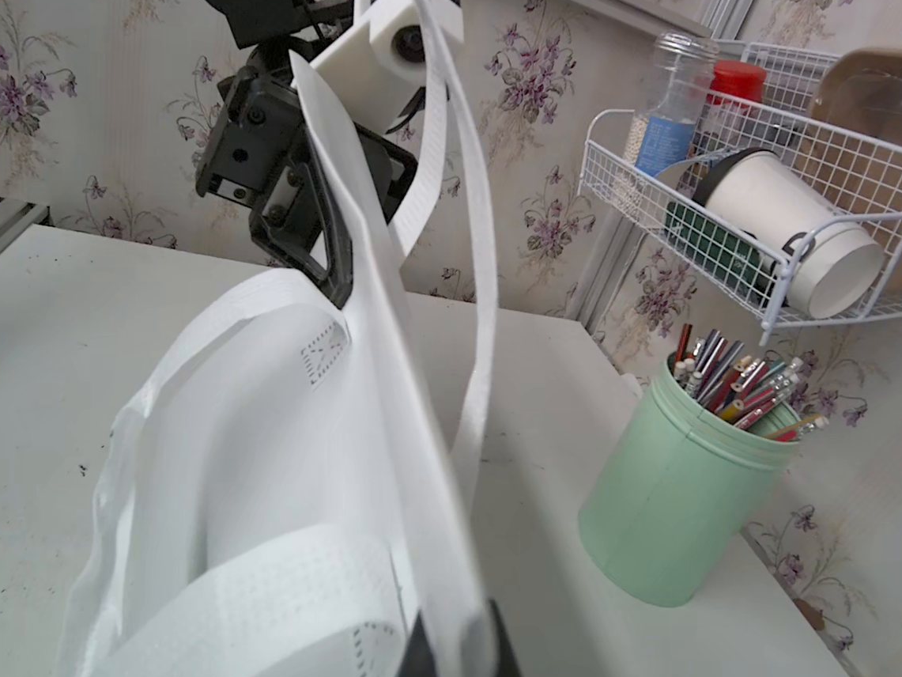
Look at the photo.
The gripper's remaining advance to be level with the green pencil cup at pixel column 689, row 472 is 0.22 m.
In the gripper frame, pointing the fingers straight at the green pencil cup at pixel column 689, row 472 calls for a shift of 0.16 m to the right and 0.16 m down.
